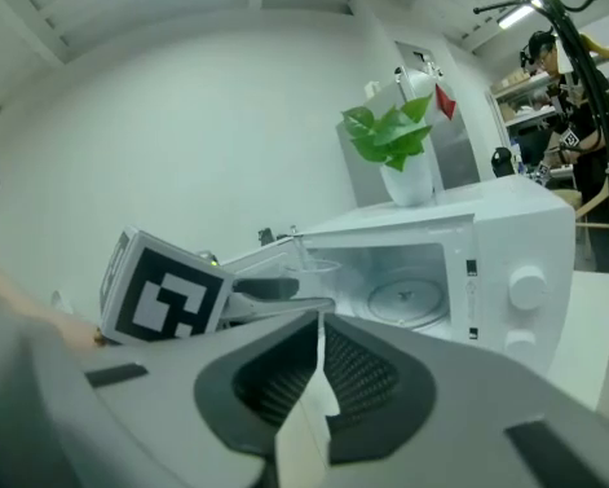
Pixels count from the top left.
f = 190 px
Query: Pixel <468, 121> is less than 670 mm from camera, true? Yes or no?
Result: No.
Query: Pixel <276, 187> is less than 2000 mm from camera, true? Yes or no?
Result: Yes.
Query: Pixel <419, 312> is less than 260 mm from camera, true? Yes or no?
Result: No.
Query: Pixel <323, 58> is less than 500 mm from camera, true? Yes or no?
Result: No.
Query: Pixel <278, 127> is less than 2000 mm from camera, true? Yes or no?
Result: Yes.
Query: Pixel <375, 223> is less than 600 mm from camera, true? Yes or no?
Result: Yes.
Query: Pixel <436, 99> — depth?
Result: Around 581 mm.
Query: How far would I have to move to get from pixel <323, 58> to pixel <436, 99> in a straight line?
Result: Around 887 mm.
